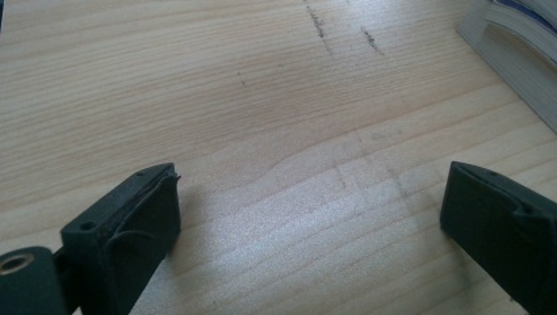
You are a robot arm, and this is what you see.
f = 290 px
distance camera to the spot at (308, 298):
8.9 cm
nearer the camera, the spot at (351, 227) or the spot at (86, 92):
the spot at (351, 227)
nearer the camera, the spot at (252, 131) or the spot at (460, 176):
the spot at (460, 176)
